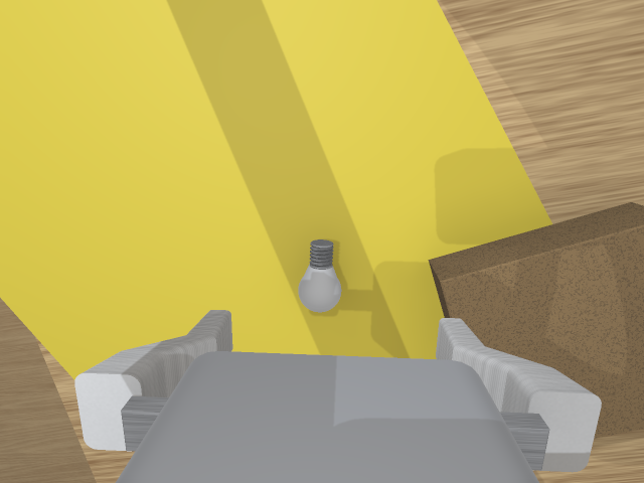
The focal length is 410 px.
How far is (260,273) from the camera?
0.261m

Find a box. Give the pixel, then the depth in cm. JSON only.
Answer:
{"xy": [562, 304], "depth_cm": 21.7}

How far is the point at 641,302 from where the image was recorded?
213mm

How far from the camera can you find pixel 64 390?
0.979ft

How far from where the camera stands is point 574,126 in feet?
0.737

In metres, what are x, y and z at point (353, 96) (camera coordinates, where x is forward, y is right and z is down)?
(0.227, 0.018, -0.080)

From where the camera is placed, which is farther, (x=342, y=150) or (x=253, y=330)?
(x=253, y=330)

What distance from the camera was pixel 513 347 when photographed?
226 millimetres

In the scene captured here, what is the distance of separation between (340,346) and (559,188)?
163mm

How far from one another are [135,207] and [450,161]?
0.191m

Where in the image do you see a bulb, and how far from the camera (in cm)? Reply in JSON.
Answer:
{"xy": [320, 279], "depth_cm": 23.6}

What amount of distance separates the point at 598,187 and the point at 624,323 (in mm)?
76

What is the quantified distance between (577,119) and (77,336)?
13.37 inches

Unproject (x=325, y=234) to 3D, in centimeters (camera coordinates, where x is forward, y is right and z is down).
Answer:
(25.1, 0.2, -0.4)

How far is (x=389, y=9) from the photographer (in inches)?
8.42

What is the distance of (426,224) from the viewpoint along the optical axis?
24.5cm

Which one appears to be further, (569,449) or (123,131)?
(123,131)

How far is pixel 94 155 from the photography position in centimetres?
24.7

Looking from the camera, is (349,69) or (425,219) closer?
(349,69)
